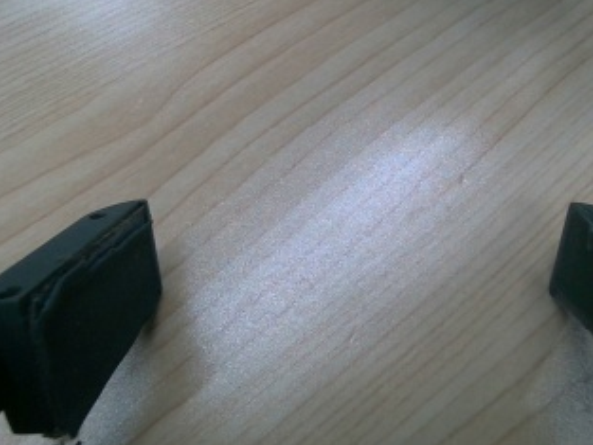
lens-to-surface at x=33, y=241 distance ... 0.11 m.
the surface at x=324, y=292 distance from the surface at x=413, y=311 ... 0.02 m.
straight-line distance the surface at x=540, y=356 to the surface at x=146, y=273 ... 0.09 m.
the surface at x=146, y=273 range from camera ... 0.08 m.
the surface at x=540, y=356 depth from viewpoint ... 0.09 m.
